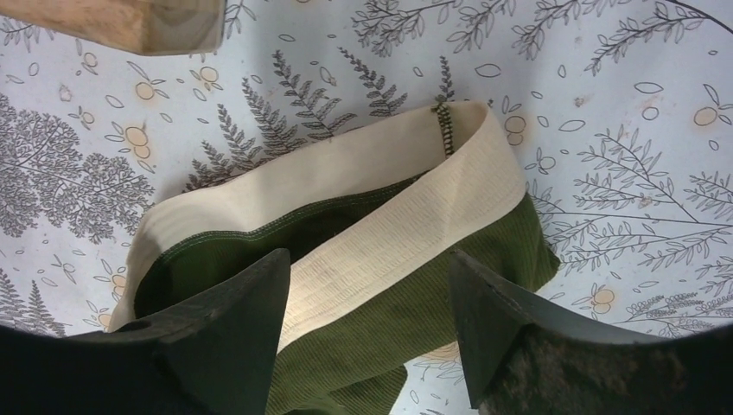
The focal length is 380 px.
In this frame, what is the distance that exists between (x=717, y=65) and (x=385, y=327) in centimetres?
17.9

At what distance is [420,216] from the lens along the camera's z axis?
0.509ft

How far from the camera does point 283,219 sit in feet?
0.615

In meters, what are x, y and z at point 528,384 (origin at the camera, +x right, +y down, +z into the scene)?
(0.030, 0.033, 0.071)

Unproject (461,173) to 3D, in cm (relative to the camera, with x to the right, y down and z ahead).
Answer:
(3.6, -1.6, 15.0)

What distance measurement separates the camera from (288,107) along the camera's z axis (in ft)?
0.566

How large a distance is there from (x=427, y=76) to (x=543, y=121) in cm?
5.5

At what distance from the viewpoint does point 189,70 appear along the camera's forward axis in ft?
0.555

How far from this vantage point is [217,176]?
191 mm

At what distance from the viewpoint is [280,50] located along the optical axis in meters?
0.162

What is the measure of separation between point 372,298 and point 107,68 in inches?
6.43

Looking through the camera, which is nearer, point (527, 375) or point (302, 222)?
point (527, 375)

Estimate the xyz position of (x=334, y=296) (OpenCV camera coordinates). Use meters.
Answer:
(-0.017, 0.040, 0.177)

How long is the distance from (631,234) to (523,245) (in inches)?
2.55

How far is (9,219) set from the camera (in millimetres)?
213

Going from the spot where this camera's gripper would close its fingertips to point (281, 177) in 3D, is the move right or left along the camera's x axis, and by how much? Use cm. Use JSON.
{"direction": "left", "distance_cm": 4.1}

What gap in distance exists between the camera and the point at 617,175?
0.565 ft

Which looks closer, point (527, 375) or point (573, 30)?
point (527, 375)

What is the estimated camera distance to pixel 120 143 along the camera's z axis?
0.187 m

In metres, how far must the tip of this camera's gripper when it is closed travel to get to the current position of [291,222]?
0.055

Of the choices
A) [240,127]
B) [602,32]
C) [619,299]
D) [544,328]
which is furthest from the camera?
[619,299]

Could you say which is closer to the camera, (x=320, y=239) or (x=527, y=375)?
(x=527, y=375)

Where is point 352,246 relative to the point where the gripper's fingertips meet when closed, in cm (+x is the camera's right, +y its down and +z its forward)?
(-0.7, -0.2, 1.5)

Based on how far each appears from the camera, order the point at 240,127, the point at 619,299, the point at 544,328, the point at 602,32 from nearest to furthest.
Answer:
the point at 544,328, the point at 602,32, the point at 240,127, the point at 619,299

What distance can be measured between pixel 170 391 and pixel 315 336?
0.450 feet

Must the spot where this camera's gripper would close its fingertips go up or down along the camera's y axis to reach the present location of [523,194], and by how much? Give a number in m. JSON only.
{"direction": "up", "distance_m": 0.025}

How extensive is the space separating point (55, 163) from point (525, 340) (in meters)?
0.237
